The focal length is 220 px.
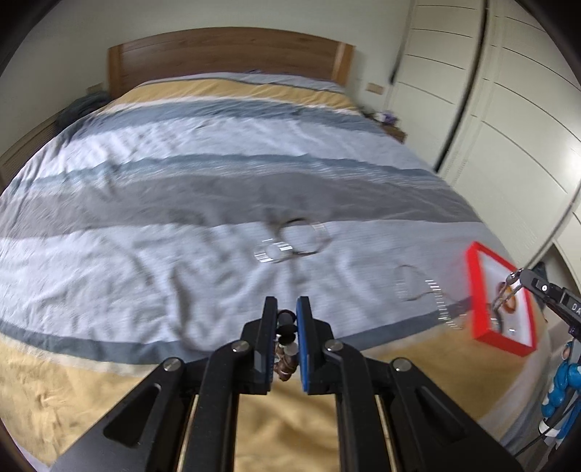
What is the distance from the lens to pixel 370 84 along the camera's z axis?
1.47 meters

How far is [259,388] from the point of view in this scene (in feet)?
0.21

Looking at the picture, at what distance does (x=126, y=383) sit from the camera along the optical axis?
5.62 inches

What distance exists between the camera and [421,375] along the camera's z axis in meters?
0.06

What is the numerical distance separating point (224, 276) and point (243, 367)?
0.643 feet

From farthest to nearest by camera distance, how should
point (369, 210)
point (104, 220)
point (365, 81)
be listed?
1. point (365, 81)
2. point (369, 210)
3. point (104, 220)

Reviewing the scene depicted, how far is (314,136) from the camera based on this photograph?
650mm

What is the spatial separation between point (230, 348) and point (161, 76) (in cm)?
179.5

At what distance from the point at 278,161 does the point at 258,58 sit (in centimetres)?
131.4

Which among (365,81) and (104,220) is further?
(365,81)

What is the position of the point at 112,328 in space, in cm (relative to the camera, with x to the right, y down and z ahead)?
(-19.1, 9.2, 17.6)

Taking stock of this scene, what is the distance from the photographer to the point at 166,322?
0.20m

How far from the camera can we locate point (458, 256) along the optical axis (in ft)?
1.14

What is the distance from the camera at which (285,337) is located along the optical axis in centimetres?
10.5

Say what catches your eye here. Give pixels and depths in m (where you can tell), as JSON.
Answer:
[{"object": "chain", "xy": [421, 291]}, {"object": "beaded bracelet", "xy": [285, 341]}, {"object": "bed", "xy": [182, 218], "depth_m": 0.306}]

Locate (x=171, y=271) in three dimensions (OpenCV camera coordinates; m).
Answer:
(-0.140, 0.033, 0.244)

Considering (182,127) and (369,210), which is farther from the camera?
(182,127)

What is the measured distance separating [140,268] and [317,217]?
0.27 m
